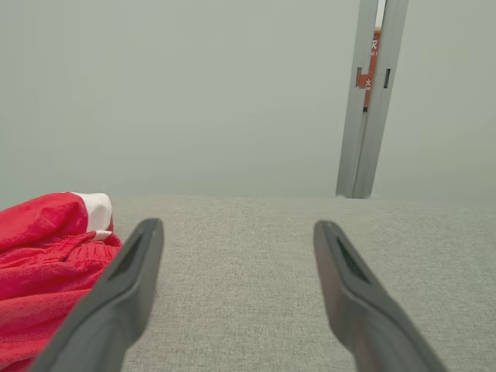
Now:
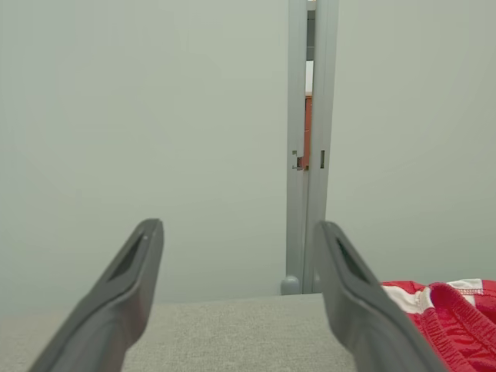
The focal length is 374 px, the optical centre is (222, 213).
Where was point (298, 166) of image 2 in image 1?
[360, 85]
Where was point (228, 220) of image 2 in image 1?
[285, 135]
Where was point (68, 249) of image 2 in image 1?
[134, 152]
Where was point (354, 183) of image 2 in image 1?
[416, 106]
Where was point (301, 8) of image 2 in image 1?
out of view
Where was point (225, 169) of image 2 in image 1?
[288, 83]
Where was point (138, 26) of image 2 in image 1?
out of view
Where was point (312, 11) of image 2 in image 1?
out of view
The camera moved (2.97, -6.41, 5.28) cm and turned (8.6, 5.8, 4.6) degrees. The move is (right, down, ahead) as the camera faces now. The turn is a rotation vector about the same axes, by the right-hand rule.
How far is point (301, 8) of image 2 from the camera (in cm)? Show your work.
Same point in image 1: out of view, so can't triangulate
Depth by eye ≈ 61.6 cm
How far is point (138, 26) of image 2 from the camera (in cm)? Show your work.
Same point in image 1: out of view, so can't triangulate
Depth by eye ≈ 61.1 cm
